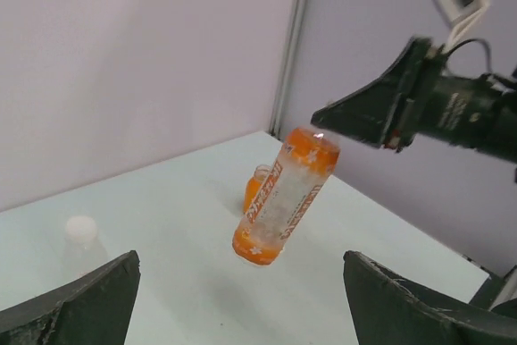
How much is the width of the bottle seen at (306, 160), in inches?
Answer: Close to 2.4 in.
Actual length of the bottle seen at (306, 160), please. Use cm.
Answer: Around 18.3 cm long.
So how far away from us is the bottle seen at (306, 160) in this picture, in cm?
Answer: 38.2 cm or so.
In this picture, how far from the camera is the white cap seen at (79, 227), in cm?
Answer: Somewhere near 37.7 cm.
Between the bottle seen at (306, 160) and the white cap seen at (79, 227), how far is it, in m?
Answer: Approximately 0.258 m.
